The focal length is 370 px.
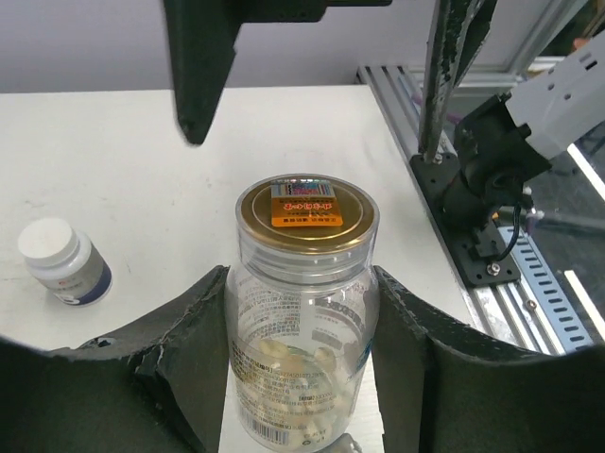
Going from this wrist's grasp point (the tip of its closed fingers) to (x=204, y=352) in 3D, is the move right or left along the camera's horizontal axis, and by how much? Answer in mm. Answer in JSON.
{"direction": "left", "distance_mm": 26}

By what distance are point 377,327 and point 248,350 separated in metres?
0.04

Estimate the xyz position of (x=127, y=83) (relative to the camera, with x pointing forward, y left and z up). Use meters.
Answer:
(0.556, 0.266, 0.223)

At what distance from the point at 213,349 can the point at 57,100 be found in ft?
1.75

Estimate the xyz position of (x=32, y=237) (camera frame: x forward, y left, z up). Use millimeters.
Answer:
(287, 212, -6)

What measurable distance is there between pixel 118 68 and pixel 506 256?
1.913 feet

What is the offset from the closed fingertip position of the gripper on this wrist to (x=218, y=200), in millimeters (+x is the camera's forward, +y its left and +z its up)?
(284, 98, 53)

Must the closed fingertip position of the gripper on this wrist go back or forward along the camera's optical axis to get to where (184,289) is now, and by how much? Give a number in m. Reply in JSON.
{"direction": "forward", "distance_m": 0.220}

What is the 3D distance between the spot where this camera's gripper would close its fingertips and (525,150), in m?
0.29

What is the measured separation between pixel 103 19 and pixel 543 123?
20.87 inches

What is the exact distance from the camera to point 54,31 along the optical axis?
0.48m

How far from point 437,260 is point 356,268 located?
35.5cm

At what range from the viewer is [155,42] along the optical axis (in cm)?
51.8

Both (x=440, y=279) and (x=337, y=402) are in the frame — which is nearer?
(x=337, y=402)

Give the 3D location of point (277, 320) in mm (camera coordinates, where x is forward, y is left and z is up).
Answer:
(101, 7, -24)

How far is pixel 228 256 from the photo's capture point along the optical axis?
15.55 inches

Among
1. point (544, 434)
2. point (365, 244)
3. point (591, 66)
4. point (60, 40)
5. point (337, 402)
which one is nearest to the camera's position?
point (544, 434)

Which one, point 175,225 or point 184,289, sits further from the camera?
point 175,225

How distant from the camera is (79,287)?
0.32 meters

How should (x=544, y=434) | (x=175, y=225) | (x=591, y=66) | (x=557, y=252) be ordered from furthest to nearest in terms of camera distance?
(x=557, y=252) → (x=175, y=225) → (x=591, y=66) → (x=544, y=434)

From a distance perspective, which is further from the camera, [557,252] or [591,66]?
[557,252]

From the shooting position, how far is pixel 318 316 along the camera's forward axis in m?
0.10

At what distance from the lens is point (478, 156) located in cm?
35.9

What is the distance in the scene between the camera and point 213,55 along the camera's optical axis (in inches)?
5.50

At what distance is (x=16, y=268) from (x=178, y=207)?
165 millimetres

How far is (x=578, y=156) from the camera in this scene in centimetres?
56.0

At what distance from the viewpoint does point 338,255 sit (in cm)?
8.9
